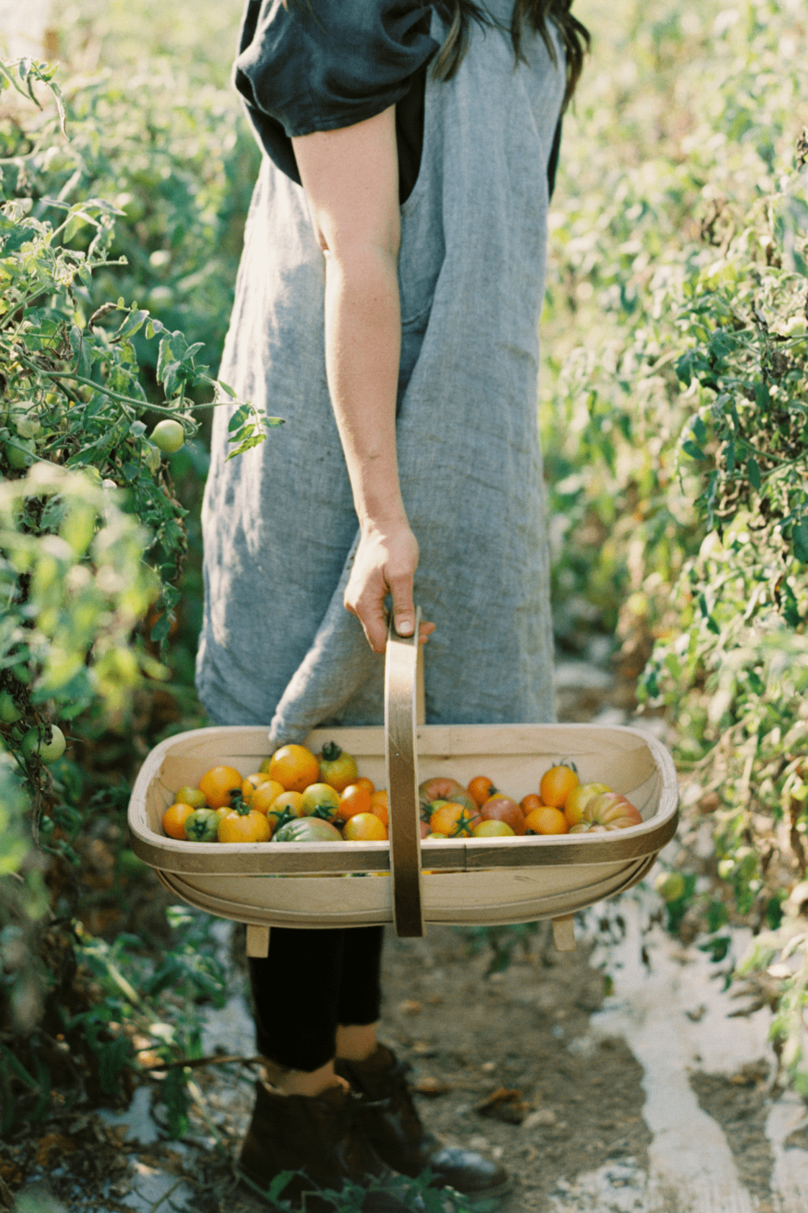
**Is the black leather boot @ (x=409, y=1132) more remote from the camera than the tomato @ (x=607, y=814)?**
Yes

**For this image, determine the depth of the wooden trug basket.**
About 1.45 metres

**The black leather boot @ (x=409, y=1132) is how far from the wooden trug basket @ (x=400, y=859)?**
About 0.59 metres

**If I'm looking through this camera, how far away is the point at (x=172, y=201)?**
About 2.26 metres

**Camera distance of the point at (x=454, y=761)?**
About 1.74 metres

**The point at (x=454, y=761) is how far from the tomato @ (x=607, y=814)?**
About 0.22 metres

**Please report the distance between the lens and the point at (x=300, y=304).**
About 1.66 metres

